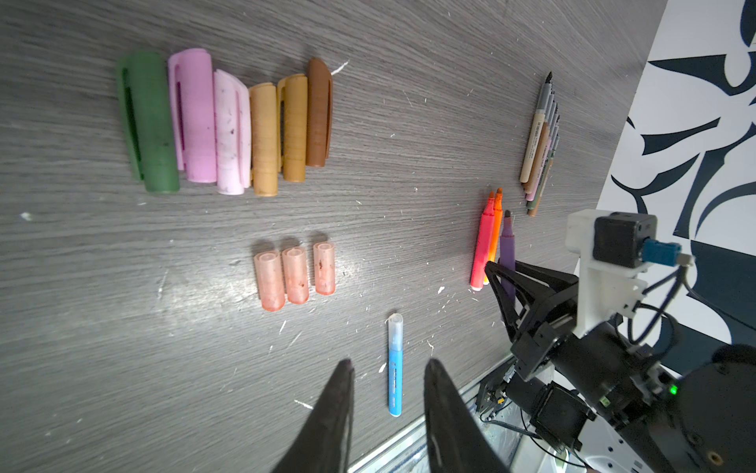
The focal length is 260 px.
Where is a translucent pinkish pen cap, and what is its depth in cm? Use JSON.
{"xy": [269, 271], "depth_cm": 16.9}
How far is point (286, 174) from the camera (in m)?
0.161
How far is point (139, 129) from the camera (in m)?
0.118
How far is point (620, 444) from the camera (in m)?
0.375
